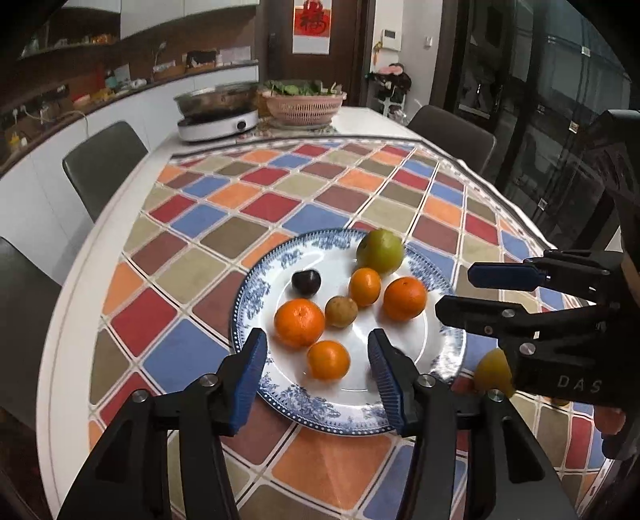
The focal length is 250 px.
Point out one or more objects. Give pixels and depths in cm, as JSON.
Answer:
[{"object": "dark plum", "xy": [306, 282], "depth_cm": 22.4}, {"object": "green fruit", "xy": [380, 251], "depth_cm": 22.6}, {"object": "orange", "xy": [328, 359], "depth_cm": 16.0}, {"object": "white cooker", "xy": [218, 116], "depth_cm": 52.9}, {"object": "blue-and-white plate", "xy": [255, 288], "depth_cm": 22.9}]

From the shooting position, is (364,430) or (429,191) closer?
(364,430)

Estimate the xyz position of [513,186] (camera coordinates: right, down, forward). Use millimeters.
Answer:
(1170, -511, 1052)

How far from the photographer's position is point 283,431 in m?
0.155

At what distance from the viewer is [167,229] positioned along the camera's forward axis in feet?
1.002

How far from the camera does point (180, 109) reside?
19.81 inches

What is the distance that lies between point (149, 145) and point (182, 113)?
131.7 centimetres

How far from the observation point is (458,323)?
11.9 centimetres

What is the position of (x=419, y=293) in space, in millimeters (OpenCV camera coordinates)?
(90, 19, 205)

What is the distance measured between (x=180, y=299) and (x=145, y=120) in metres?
1.851

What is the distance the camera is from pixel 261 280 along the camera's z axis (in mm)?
236

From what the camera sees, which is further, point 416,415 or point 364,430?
point 364,430

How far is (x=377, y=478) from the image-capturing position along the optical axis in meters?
0.129

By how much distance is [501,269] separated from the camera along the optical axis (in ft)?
0.430

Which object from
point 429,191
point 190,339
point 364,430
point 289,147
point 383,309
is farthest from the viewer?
point 289,147

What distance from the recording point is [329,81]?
5.804ft

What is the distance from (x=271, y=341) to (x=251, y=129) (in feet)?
2.217

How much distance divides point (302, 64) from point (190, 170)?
199.1 cm
